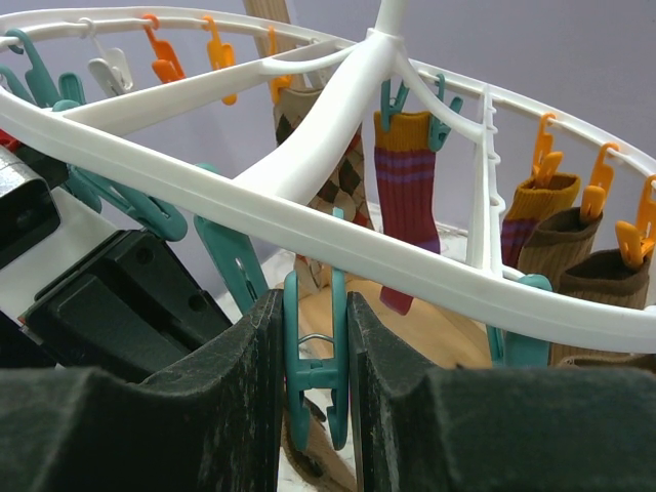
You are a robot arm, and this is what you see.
Input: Estimate the distance between the camera and the spot at (311, 233).
Output: 12.4 centimeters
Input: Estimate the distance between the camera and the spot at (386, 351).
Output: 8.8 centimeters
Input: Estimate the distance between the camera and the spot at (237, 437).
Output: 7.0 centimeters
Input: Estimate the distance between the camera and the spot at (254, 392).
Output: 8.3 centimeters
